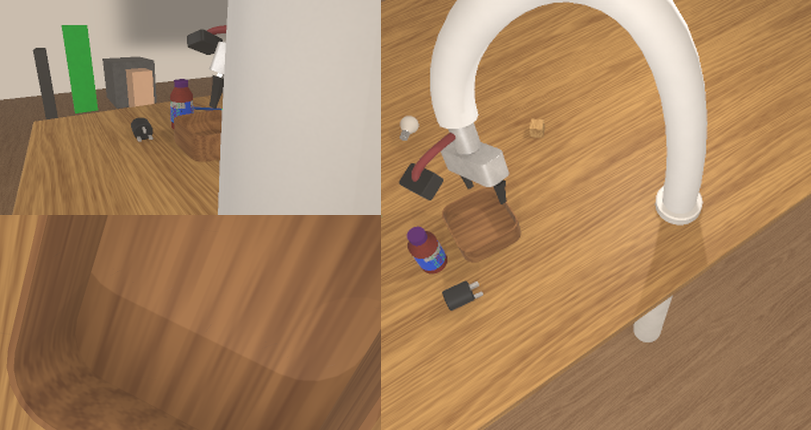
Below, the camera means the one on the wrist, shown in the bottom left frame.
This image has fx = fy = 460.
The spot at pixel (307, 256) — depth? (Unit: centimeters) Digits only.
16.1
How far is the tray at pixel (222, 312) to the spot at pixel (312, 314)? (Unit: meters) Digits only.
0.034
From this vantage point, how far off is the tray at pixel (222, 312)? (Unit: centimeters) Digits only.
17.6
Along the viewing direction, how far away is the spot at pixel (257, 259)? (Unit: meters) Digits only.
0.166
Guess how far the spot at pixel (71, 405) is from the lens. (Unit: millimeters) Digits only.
176
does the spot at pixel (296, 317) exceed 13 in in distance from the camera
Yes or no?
no
